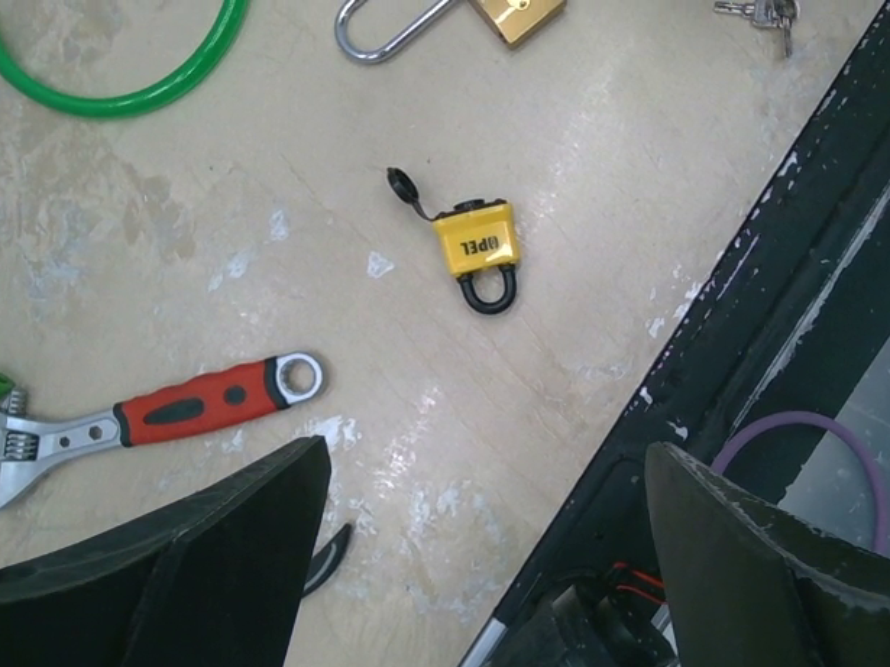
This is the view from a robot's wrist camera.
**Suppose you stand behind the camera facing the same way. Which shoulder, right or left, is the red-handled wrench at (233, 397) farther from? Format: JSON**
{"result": "right"}

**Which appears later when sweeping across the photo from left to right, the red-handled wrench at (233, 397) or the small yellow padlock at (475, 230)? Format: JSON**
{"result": "the small yellow padlock"}

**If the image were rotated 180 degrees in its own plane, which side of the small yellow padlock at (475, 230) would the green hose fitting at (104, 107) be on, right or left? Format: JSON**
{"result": "right"}

